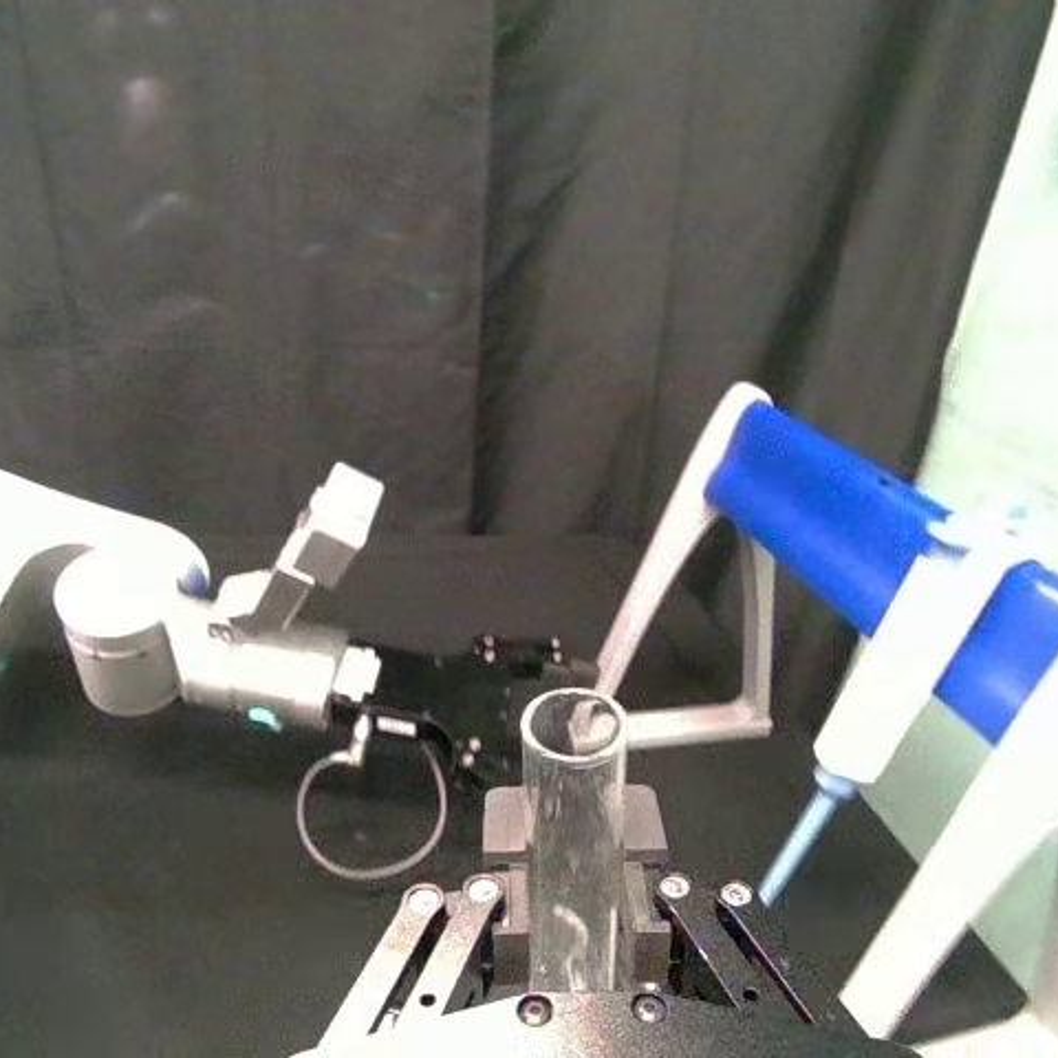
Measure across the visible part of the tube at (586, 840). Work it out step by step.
Physical span: about 1.7 cm
Edges: (528, 841), (623, 840)
Apparent span = sqrt((623 - 528)^2 + (841 - 840)^2) = 95 px
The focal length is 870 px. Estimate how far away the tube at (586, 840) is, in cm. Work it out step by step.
Depth = focal length * physical span / apparent span = 870 * 1.7 / 95 = 15.6 cm
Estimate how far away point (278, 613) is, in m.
0.435
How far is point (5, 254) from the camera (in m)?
0.763
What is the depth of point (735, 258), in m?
0.877
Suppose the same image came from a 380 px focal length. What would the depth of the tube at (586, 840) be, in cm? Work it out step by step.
Depth = focal length * physical span / apparent span = 380 * 1.7 / 95 = 6.8 cm
